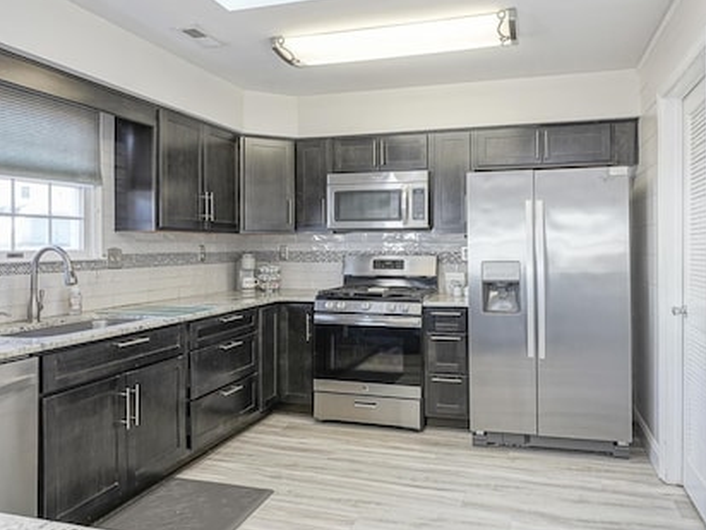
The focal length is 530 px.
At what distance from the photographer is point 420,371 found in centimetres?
373

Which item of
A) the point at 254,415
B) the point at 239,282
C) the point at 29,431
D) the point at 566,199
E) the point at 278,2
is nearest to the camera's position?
the point at 29,431

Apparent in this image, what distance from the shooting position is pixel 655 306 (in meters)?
3.04

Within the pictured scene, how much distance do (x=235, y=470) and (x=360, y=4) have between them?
2.67 meters

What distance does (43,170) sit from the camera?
3012mm

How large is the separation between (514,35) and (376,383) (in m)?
2.43

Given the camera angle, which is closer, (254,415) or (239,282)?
(254,415)

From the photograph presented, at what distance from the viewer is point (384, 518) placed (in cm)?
262

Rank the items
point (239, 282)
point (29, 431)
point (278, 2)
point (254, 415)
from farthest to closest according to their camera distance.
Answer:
1. point (239, 282)
2. point (254, 415)
3. point (278, 2)
4. point (29, 431)

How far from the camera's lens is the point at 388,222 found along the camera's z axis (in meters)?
4.12

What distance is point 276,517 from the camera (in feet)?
8.75

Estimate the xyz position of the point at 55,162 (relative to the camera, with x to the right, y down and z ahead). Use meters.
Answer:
(-1.67, -0.58, 3.08)

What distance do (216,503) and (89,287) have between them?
59.1 inches

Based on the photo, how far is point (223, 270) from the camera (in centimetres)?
465

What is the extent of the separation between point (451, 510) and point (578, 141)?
2.60 meters

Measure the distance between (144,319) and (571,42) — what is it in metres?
2.94

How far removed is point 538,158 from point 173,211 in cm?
258

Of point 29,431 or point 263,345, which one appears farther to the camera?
point 263,345

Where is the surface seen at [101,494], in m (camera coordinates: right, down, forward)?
(-1.16, 1.06, 2.60)

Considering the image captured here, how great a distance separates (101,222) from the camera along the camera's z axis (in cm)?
343

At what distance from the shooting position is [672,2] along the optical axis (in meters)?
2.55

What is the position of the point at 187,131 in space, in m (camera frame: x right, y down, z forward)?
(-1.13, -0.92, 3.71)

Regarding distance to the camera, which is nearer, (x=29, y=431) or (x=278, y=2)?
(x=29, y=431)
